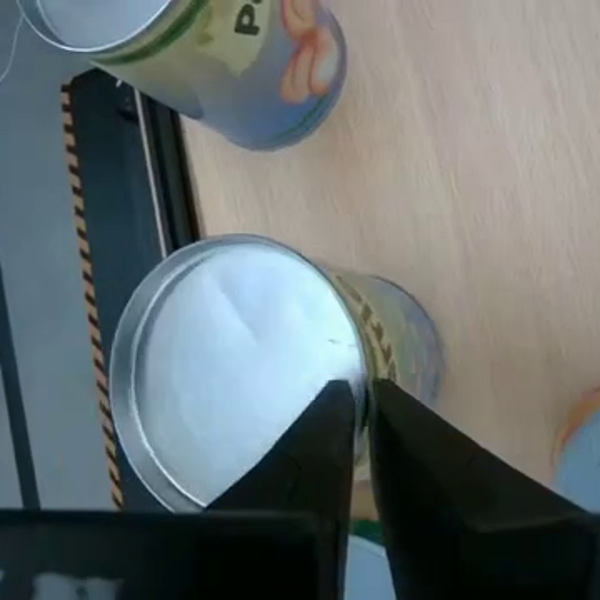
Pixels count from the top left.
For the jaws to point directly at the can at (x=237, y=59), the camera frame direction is up.
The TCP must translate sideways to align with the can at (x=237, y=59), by 0.03 m left.
